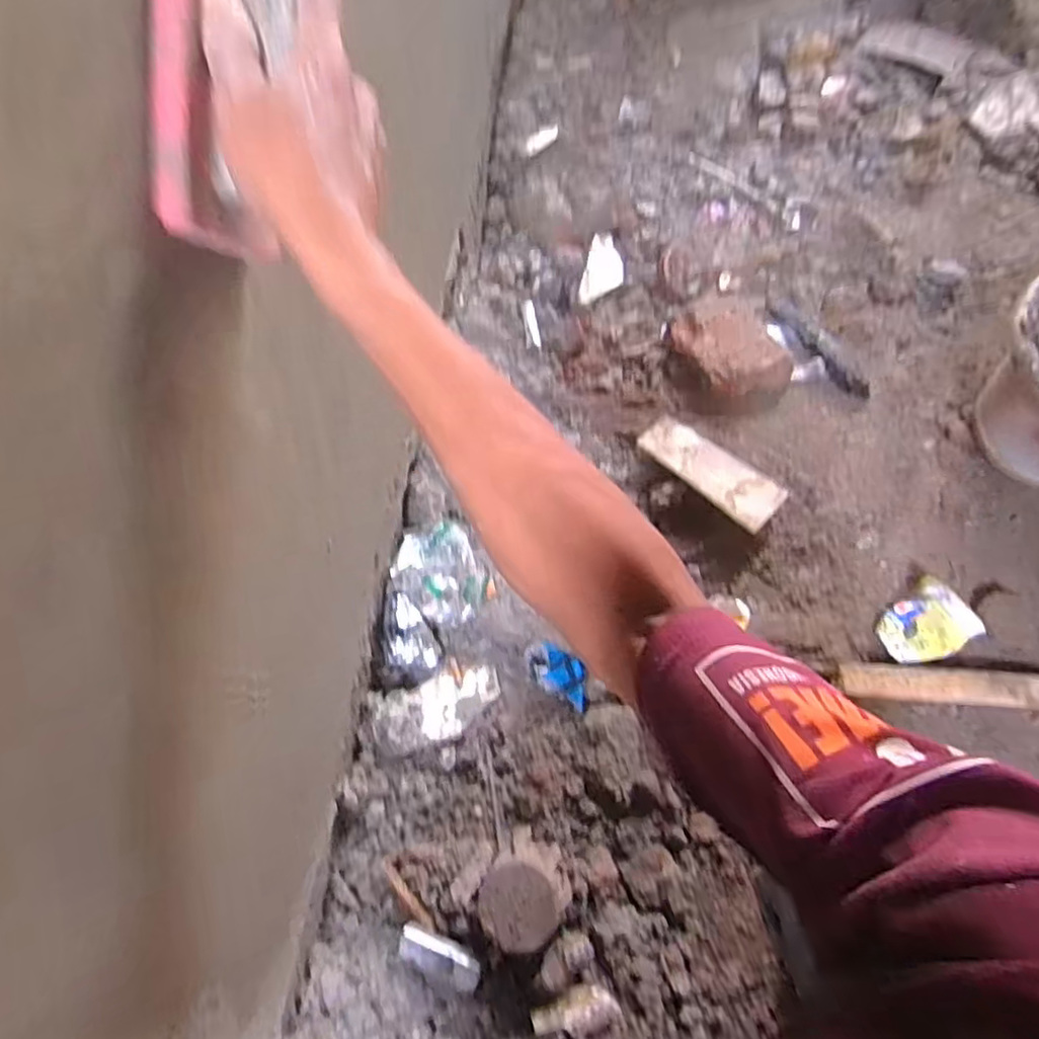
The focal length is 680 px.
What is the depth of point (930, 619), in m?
0.699
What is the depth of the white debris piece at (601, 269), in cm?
98.3
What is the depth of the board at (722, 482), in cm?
81.7
